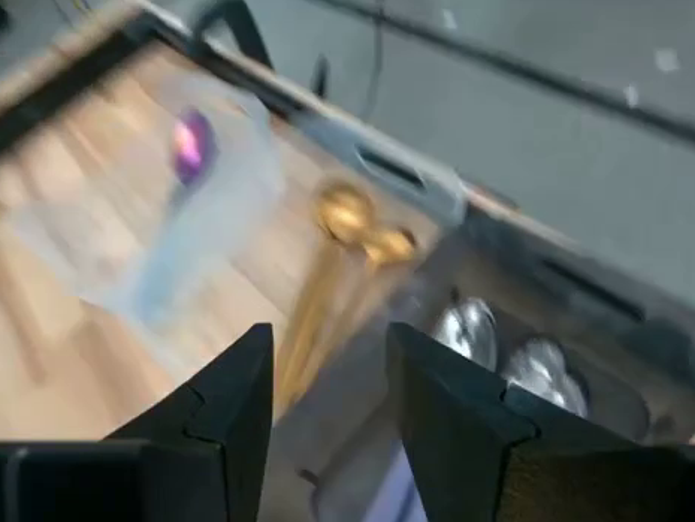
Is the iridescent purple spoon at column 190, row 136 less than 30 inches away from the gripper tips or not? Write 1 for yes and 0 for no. 1
